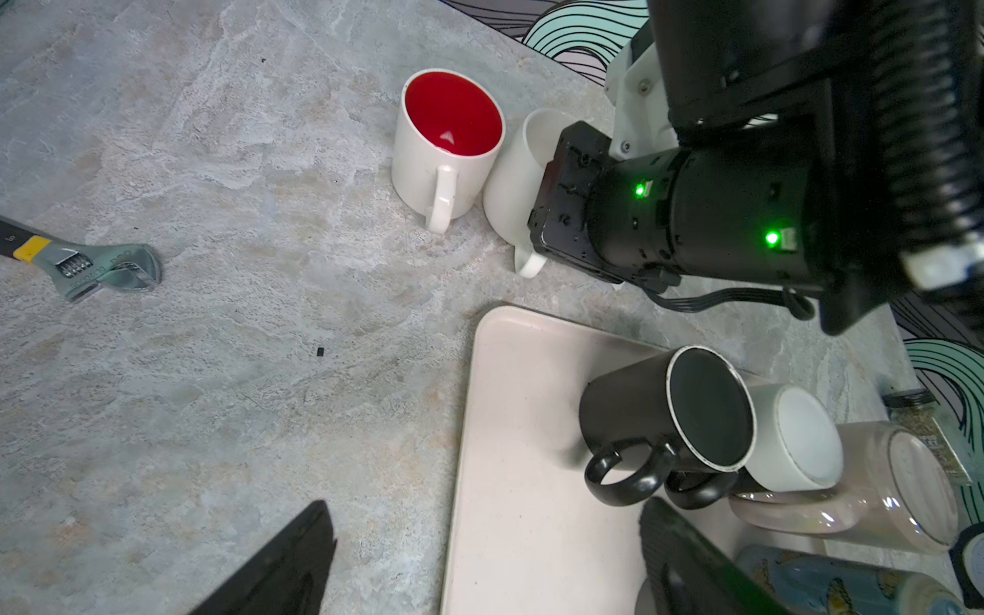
- To keep away from the white mug at column 449, row 122, should the gripper head left or head right?
- right
- Which way, left or right, should the black mug at column 674, row 402 be dragged across the image to reach the white mug at column 449, row 122?
- left
- To place the black mug at column 674, row 402 at the white mug at column 449, row 122, would a person move it down or up in the picture?
- up
- Moving forward 6.7 inches, would the gripper's fingertips go farther than the white mug at column 449, row 122? (Y/N)
- N
- Moving forward 7.1 inches, would the gripper's fingertips go farther than the black mug at column 674, row 402? (Y/N)
- Y
